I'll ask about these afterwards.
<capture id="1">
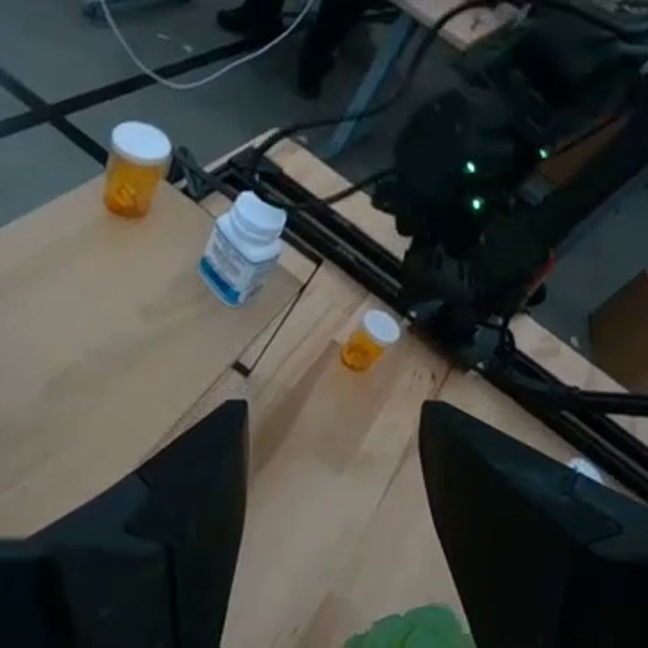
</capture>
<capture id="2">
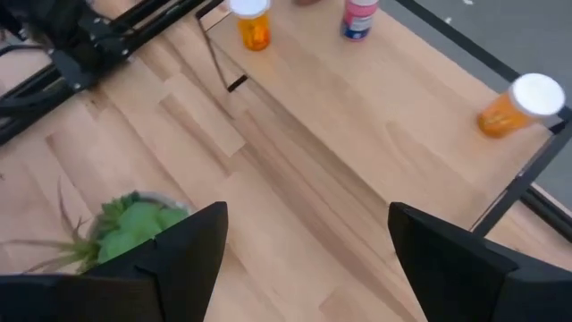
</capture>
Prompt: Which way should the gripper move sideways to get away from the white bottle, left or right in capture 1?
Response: right

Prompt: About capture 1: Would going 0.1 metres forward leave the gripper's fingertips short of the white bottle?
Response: yes

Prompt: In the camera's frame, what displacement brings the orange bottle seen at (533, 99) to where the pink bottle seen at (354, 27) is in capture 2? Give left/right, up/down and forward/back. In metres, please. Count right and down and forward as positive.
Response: -0.149, -0.108, 0.085

